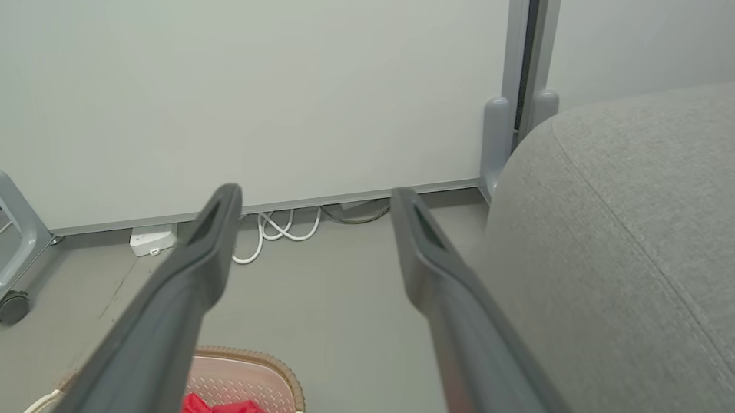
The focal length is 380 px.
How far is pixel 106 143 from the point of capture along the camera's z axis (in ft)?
2.014

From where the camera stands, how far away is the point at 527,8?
0.547 m

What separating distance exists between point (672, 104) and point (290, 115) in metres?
0.481

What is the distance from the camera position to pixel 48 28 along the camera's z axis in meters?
0.485

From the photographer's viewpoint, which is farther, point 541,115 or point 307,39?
point 541,115

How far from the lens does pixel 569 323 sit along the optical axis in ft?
0.935

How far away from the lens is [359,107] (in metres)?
0.618

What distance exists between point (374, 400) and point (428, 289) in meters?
0.495

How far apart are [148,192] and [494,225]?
0.620 meters

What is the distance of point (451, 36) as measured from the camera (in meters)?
0.560

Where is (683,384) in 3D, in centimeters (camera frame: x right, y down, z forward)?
(15.3, 8.7, 20.1)

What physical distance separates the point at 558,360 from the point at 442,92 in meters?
0.434

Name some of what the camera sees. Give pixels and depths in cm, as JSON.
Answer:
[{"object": "seat", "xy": [676, 249], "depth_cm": 23.6}, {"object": "basket", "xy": [260, 376], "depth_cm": 41.3}]

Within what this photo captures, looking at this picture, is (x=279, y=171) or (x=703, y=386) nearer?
(x=703, y=386)

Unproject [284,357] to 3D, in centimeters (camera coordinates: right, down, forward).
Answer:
(-12.6, 22.6, 56.9)

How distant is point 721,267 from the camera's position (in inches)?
8.56

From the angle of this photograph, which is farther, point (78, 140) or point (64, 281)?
point (64, 281)

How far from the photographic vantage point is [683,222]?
245mm
